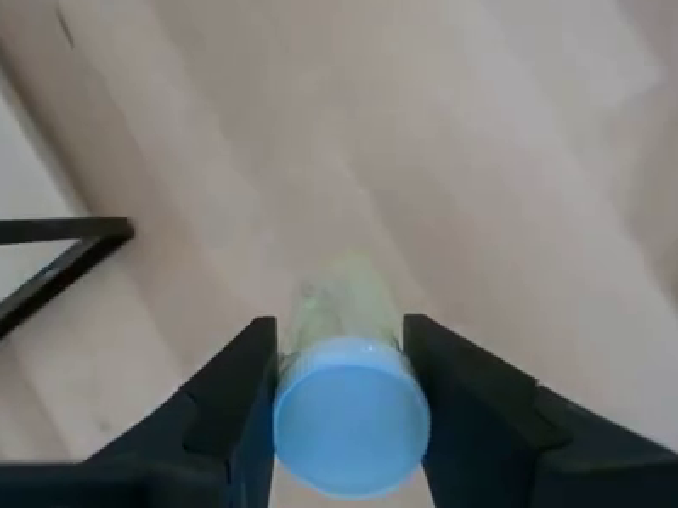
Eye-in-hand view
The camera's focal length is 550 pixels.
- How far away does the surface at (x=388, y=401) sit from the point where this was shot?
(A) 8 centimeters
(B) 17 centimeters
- A
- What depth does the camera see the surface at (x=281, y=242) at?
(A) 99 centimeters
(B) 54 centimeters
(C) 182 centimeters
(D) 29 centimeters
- D
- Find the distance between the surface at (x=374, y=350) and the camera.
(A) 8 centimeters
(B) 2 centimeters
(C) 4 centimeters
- A
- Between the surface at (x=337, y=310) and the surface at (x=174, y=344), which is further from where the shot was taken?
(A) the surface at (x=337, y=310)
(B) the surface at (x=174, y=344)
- B
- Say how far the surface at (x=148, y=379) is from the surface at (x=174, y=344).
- 3 centimeters
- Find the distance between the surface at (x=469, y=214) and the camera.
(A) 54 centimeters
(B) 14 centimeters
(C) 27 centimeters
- C
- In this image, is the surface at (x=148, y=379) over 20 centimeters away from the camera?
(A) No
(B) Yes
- B
